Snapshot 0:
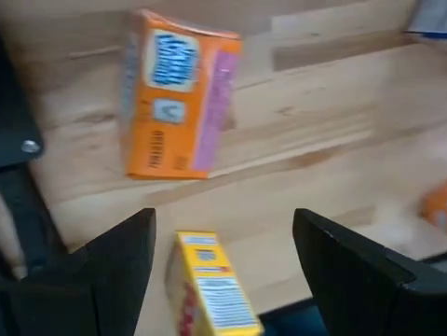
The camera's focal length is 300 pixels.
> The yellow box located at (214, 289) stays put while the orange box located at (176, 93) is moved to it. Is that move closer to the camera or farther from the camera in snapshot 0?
farther
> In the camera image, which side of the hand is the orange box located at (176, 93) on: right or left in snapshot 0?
left
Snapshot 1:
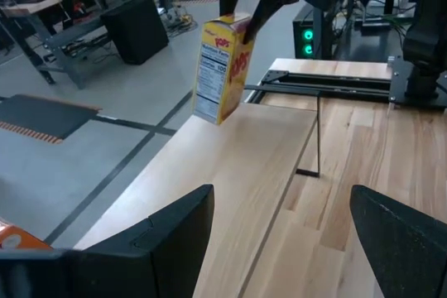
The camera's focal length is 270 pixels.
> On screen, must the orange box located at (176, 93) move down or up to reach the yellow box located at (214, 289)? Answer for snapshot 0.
down
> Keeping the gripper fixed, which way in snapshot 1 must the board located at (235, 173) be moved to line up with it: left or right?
right
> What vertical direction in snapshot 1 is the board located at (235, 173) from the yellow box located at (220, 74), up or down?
down
